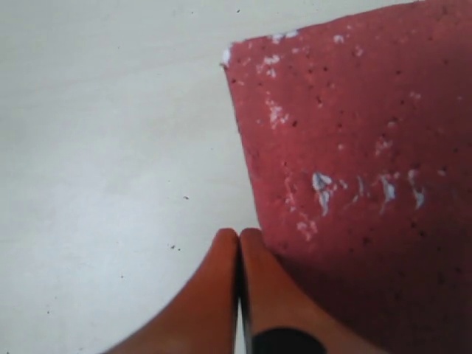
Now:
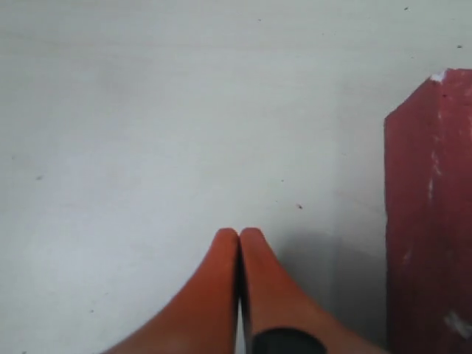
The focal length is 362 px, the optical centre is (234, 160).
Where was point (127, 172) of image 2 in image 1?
[29, 214]
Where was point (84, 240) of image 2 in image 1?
[10, 276]
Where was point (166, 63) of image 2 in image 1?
[37, 113]
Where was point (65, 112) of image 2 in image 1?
out of view
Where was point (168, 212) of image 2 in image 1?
[70, 237]
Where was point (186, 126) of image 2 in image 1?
[68, 164]
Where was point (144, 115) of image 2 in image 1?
[30, 163]
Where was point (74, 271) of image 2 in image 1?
[10, 300]
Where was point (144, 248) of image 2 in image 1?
[58, 269]
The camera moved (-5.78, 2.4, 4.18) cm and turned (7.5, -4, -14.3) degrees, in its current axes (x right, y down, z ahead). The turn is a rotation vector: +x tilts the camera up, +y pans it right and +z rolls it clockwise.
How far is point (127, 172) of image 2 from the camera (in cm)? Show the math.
Same point in image 1: (29, 214)
Lens distortion: small
Without the rotation = (29, 214) rotated by (-7.5, 4, 14.3) degrees = (45, 211)
Shift in x = 45 - 127 = -82 px
Pixels from centre = 45 - 234 = -189 px
Depth = (focal length × move right - pixels from centre × move ahead) / shift = (362 × (-5.78) - (-189) × 4.18) / (-82) = (-2092.36 - (-790.02)) / (-82) = -1302.34 / (-82) = 15.9 cm
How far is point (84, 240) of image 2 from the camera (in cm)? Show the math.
Same point in image 1: (10, 276)
Lens distortion: small
Without the rotation = (10, 276) rotated by (-7.5, 4, 14.3) degrees = (8, 267)
Shift in x = 8 - 84 = -76 px
Pixels from centre = 8 - 234 = -226 px
Depth = (focal length × move right - pixels from centre × move ahead) / shift = (362 × (-5.78) - (-226) × 4.18) / (-76) = (-2092.36 - (-944.68)) / (-76) = -1147.68 / (-76) = 15.1 cm
